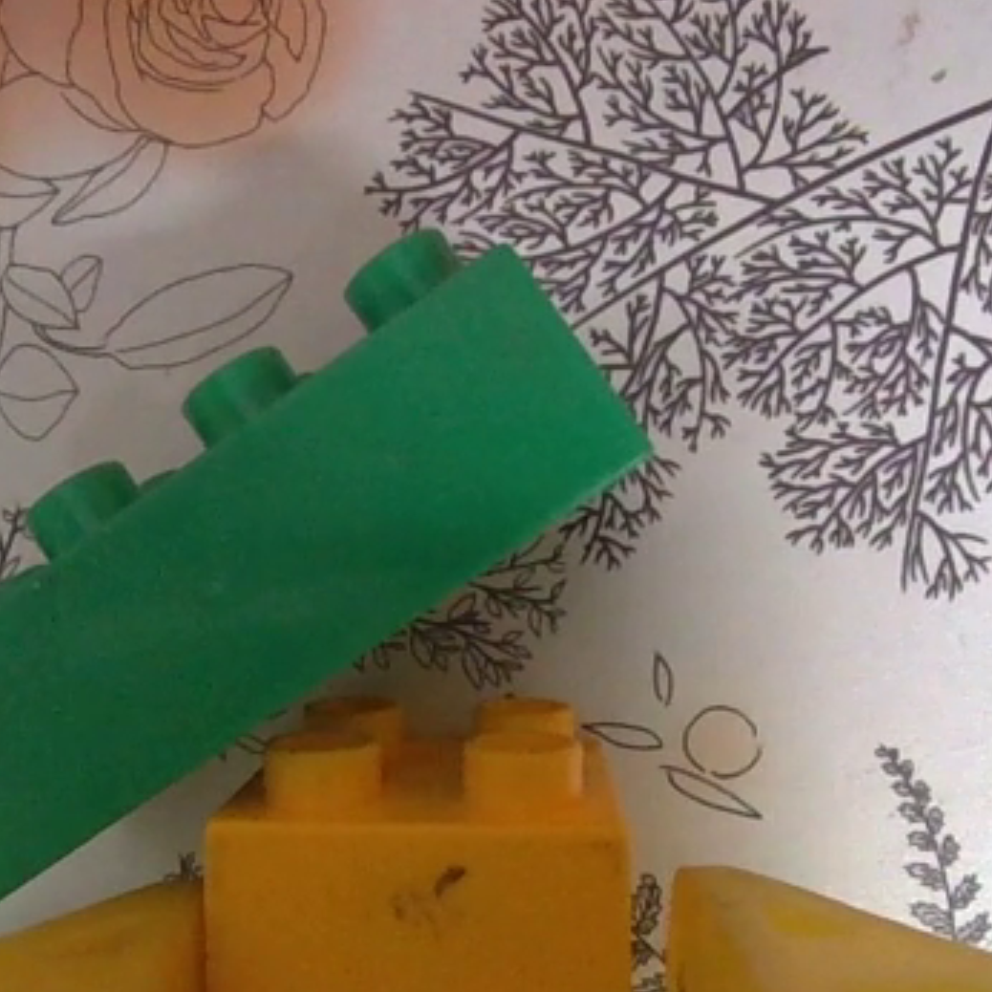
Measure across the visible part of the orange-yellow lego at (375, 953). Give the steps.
Physical span: about 3.2 cm
Edges: (207, 953), (629, 953)
Apparent span = 629 - 207 = 422 px
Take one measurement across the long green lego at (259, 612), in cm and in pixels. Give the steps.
Physical span: about 1.9 cm
Edges: (163, 477), (314, 690)
Apparent span = sqrt((314 - 163)^2 + (690 - 477)^2) = 261 px
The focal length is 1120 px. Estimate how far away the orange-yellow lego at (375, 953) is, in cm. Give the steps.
Distance from the camera = focal length * physical span / apparent span = 1120 * 3.2 / 422 = 8.5 cm
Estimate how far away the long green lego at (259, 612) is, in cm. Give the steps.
Distance from the camera = focal length * physical span / apparent span = 1120 * 1.9 / 261 = 8.2 cm
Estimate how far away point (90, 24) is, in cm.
11.5
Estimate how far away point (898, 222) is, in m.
0.108
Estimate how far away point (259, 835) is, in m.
0.084
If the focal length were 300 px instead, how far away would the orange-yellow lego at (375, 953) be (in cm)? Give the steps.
Distance from the camera = focal length * physical span / apparent span = 300 * 3.2 / 422 = 2.3 cm
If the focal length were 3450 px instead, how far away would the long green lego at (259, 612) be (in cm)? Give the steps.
Distance from the camera = focal length * physical span / apparent span = 3450 * 1.9 / 261 = 25.1 cm
